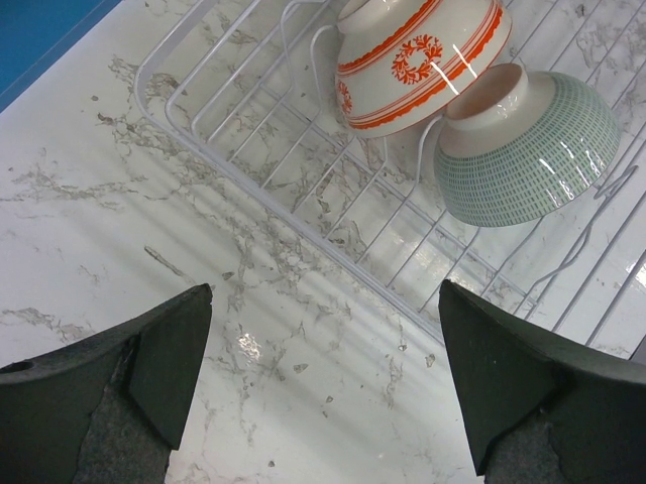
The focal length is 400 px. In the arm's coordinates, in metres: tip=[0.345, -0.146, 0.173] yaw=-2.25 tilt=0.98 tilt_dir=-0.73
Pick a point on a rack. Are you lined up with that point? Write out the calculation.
Rack: at (252, 106)
Spot straight below the gripper: (310, 287)
Offset right in the picture ≈ -0.045 m
Offset up in the picture ≈ 0.142 m
Picture right, in the arm's axes = (cos(yaw), sin(yaw)) = (cos(-2.25), sin(-2.25)) = (-0.628, -0.778)
Picture up, in the arm's axes = (-sin(yaw), cos(yaw)) = (0.778, -0.628)
Move = offset right × picture right + offset up × picture up = -0.045 × (-0.628, -0.778) + 0.142 × (0.778, -0.628) = (0.139, -0.054) m
New position = tip + move = (0.345, -0.146) + (0.139, -0.054) = (0.484, -0.200) m
Length of the move = √(0.139² + (-0.054)²) = 0.149 m
Lined up (within 0.02 m)? 0.149 ≥ 0.02, so no
